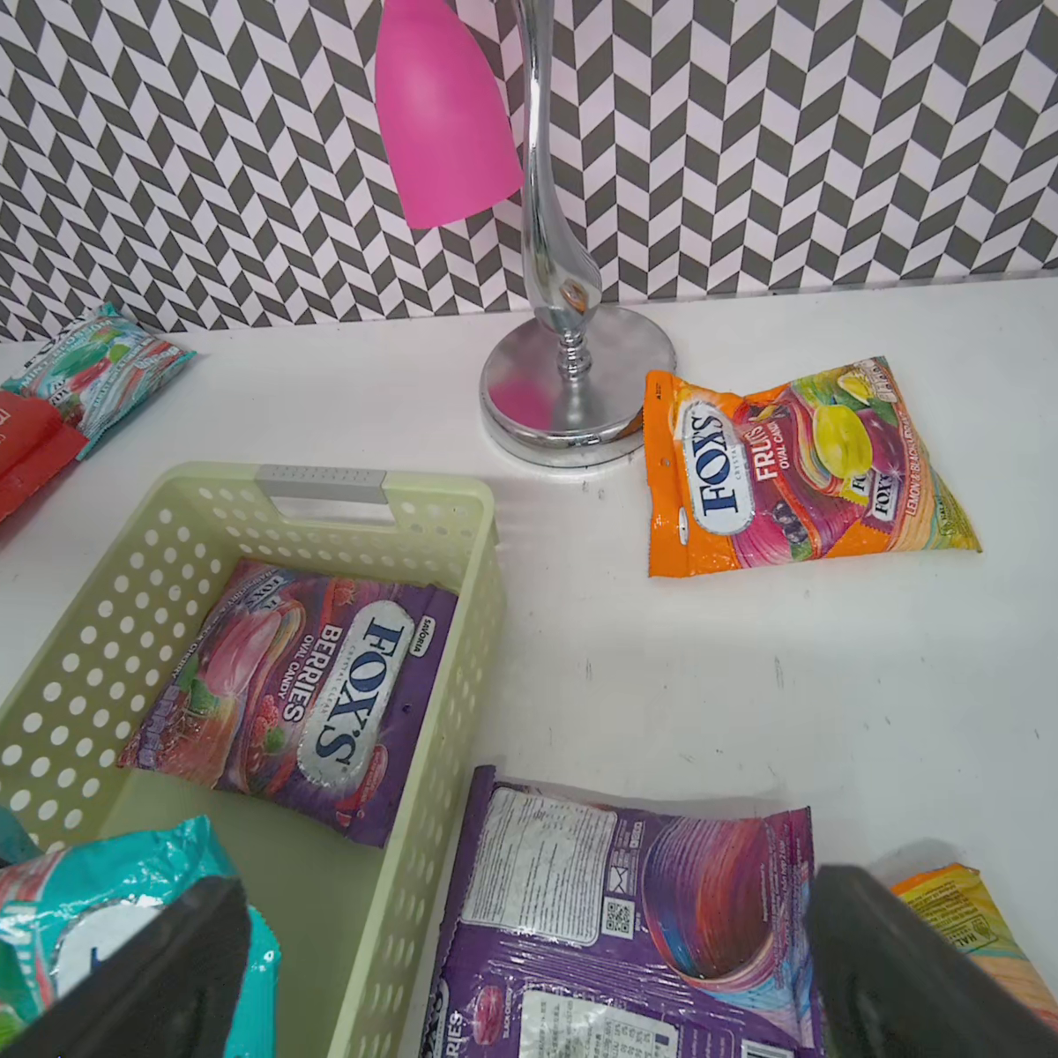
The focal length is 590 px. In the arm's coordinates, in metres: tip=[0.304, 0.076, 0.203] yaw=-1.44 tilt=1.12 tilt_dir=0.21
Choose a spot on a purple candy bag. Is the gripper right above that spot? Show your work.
Purple candy bag: pixel (285, 718)
Spot straight below the gripper: (579, 984)
Offset right in the picture ≈ -0.143 m
Offset up in the picture ≈ 0.108 m
Picture right, in the arm's axes = (cos(yaw), sin(yaw)) = (cos(-1.44), sin(-1.44)) = (0.130, -0.991)
Picture up, in the arm's axes = (-sin(yaw), cos(yaw)) = (0.991, 0.130)
Move = offset right × picture right + offset up × picture up = -0.143 × (0.130, -0.991) + 0.108 × (0.991, 0.130) = (0.088, 0.156) m
Goal = tip + move = (0.304, 0.076) + (0.088, 0.156) = (0.392, 0.232) m
Distance to move = √(0.088² + 0.156²) = 0.179 m
Lined up (within 0.02 m)? 0.179 ≥ 0.02, so no
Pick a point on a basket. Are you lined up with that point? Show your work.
Basket: pixel (344, 897)
Spot straight below the gripper: (579, 984)
Offset right in the picture ≈ -0.108 m
Offset up in the picture ≈ 0.032 m
Picture right, in the arm's axes = (cos(yaw), sin(yaw)) = (cos(-1.44), sin(-1.44)) = (0.130, -0.991)
Picture up, in the arm's axes = (-sin(yaw), cos(yaw)) = (0.991, 0.130)
Move = offset right × picture right + offset up × picture up = -0.108 × (0.130, -0.991) + 0.032 × (0.991, 0.130) = (0.018, 0.111) m
Goal = tip + move = (0.304, 0.076) + (0.018, 0.111) = (0.322, 0.187) m
Distance to move = √(0.018² + 0.111²) = 0.112 m
Lined up (within 0.02 m)? 0.112 ≥ 0.02, so no
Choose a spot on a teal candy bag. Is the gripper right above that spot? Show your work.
Teal candy bag: pixel (62, 909)
Spot straight below the gripper: (579, 984)
Offset right in the picture ≈ -0.154 m
Offset up in the picture ≈ 0.012 m
Picture right, in the arm's axes = (cos(yaw), sin(yaw)) = (cos(-1.44), sin(-1.44)) = (0.130, -0.991)
Picture up, in the arm's axes = (-sin(yaw), cos(yaw)) = (0.991, 0.130)
Move = offset right × picture right + offset up × picture up = -0.154 × (0.130, -0.991) + 0.012 × (0.991, 0.130) = (-0.008, 0.154) m
Goal = tip + move = (0.304, 0.076) + (-0.008, 0.154) = (0.296, 0.230) m
Distance to move = √((-0.008)² + 0.154²) = 0.154 m
Lined up (within 0.02 m)? 0.154 ≥ 0.02, so no
